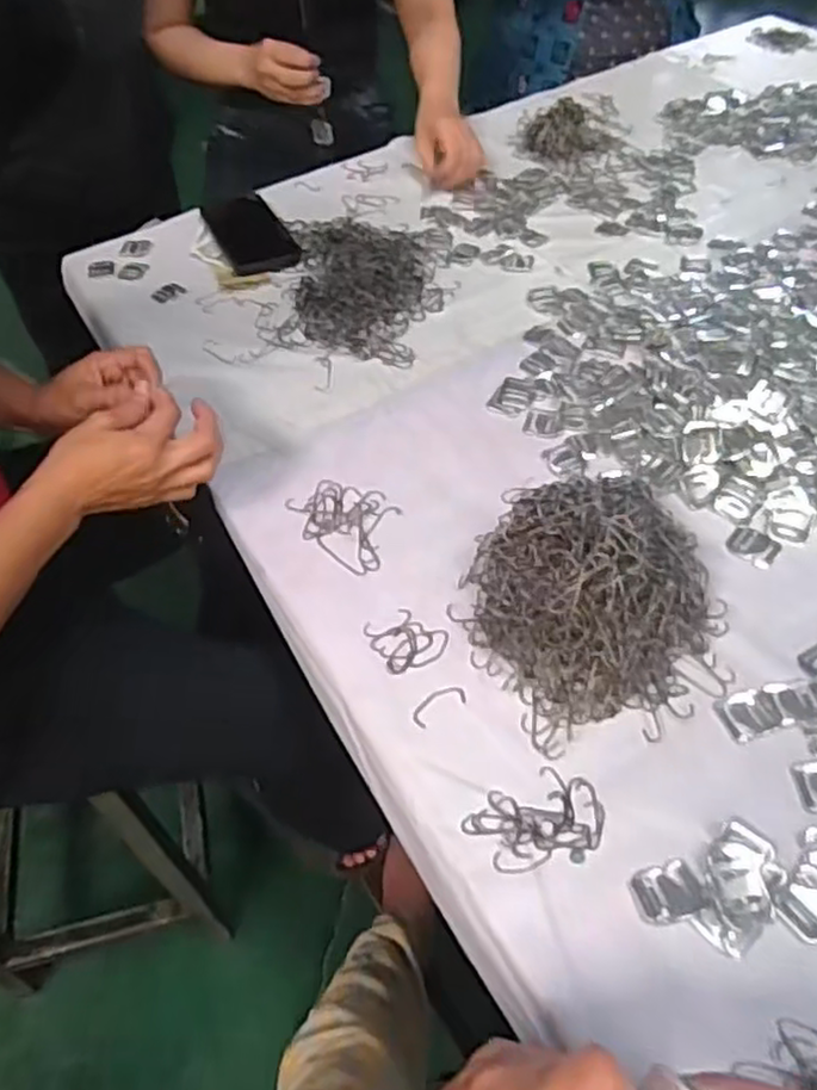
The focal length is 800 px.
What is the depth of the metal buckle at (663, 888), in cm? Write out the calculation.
Edges: (635, 906), (701, 882)
True size: about 4.0 cm
Size in the image = sqrt((701 - 635)^2 + (906 - 882)^2) = 70 px
Distance from the camera = focal length * true size / size in the image = 800 * 4.0 / 70 = 45.7 cm
